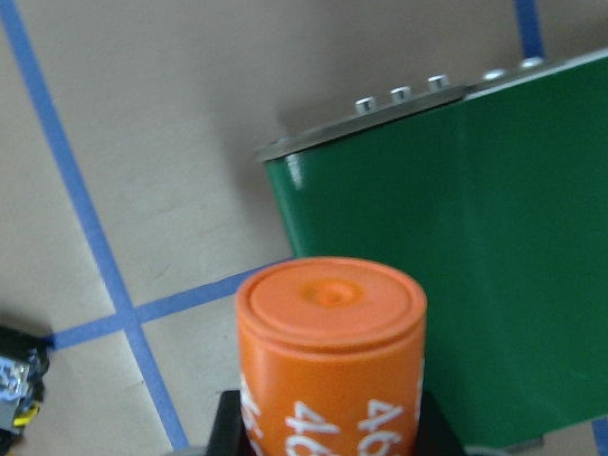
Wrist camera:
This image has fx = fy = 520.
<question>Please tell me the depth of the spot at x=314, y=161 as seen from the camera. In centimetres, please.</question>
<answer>19.6 cm</answer>
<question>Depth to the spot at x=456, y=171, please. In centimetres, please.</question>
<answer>19.9 cm</answer>
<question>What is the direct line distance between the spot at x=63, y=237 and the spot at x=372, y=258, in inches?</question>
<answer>6.6 in</answer>
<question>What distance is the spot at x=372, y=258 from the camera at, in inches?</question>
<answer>8.1 in</answer>
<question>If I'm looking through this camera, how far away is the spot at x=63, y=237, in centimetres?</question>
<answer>27.1 cm</answer>
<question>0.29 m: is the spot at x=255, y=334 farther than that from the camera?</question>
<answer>No</answer>
